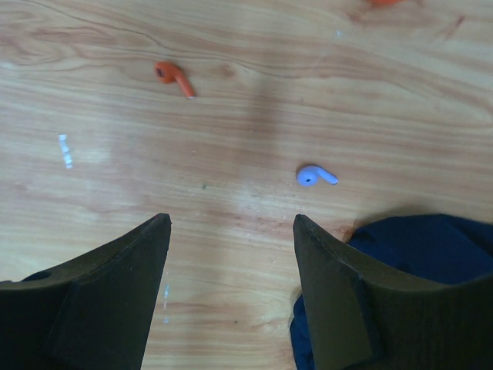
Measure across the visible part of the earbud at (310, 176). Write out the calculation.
Actual size ≈ 3.1 cm
Opposite edges: (296, 176), (334, 176)
Apparent size = 334 − 296 = 38 px
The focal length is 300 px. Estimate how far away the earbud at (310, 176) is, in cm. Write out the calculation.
Depth = focal length × actual size / apparent size = 300 × 3.1 / 38 = 24.5 cm
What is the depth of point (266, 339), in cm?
28.8
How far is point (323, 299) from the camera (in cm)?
9.8
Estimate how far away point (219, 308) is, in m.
0.275
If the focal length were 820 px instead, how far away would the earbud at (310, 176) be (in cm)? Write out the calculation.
Depth = focal length × actual size / apparent size = 820 × 3.1 / 38 = 66.9 cm
